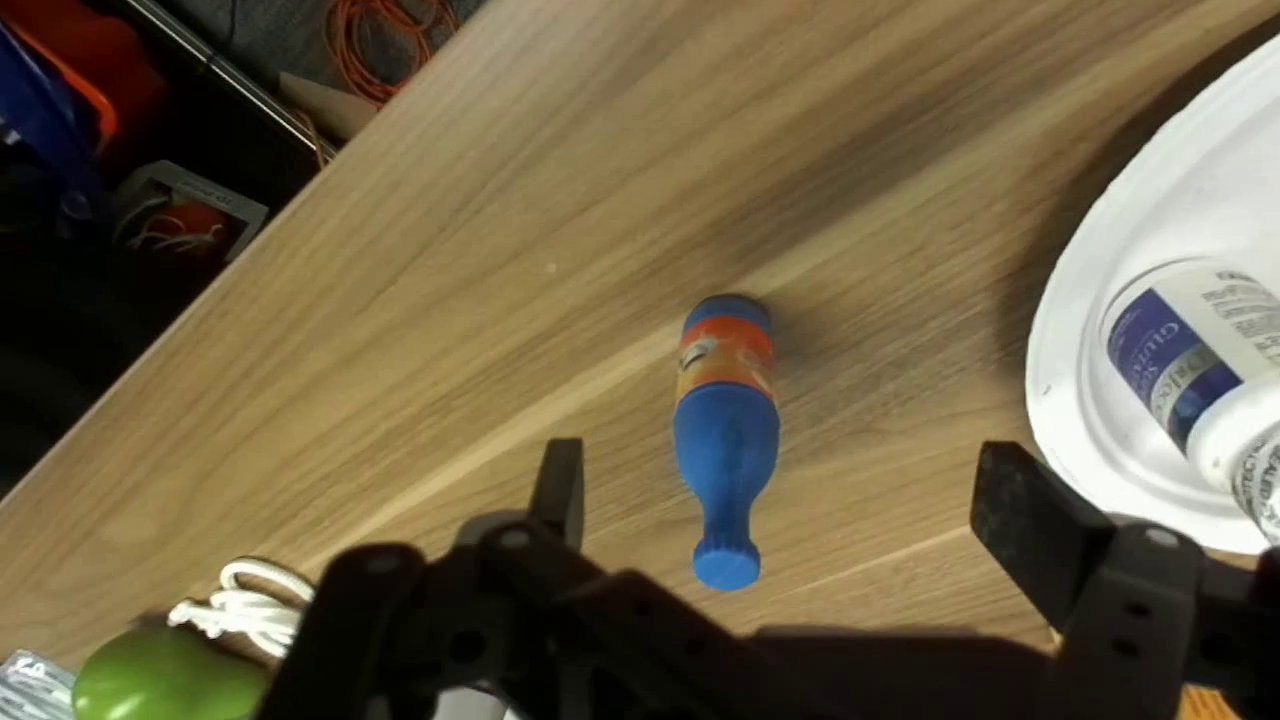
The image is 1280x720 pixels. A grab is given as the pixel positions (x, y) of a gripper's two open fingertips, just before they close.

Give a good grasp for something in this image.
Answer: [[611, 460], [842, 491]]

